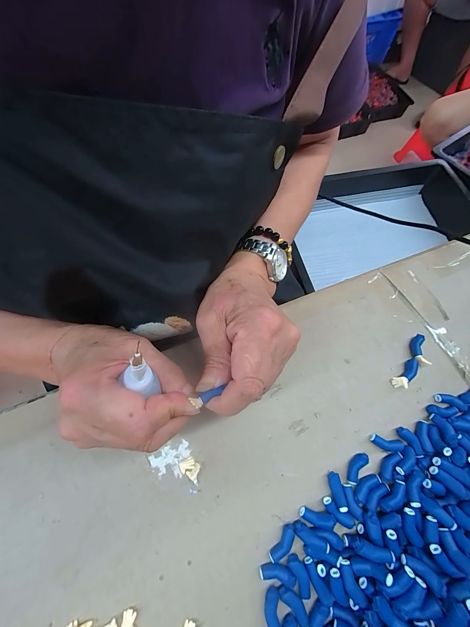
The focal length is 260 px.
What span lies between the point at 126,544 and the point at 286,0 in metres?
0.344

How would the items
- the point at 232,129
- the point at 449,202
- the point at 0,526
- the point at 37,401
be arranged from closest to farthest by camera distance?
the point at 232,129 → the point at 0,526 → the point at 37,401 → the point at 449,202

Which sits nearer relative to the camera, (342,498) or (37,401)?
(342,498)

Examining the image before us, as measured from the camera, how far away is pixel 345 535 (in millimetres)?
187

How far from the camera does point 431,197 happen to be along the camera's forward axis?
63.8 cm

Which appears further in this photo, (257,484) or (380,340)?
(380,340)

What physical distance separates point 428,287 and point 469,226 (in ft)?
1.478

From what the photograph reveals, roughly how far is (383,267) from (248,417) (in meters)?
0.223

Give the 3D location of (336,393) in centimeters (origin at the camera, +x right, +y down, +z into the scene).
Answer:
(8.9, 7.0, 22.8)

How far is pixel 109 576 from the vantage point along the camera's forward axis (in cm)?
17.5

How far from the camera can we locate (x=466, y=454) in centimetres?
19.8

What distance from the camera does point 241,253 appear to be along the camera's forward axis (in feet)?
0.764

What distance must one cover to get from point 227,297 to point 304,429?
130mm

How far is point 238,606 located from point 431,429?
0.191 meters

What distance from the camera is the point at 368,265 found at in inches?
22.52

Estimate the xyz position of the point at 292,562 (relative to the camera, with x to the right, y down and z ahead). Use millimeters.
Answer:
(39, 171, 178)

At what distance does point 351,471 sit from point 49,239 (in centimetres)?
25.8

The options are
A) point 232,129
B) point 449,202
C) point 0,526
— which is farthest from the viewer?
point 449,202

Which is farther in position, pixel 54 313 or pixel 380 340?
pixel 380 340

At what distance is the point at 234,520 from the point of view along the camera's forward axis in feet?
0.622

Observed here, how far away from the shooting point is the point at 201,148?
0.506ft

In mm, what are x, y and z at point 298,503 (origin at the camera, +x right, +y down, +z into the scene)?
(48, 143, 196)

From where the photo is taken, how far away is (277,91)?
168mm
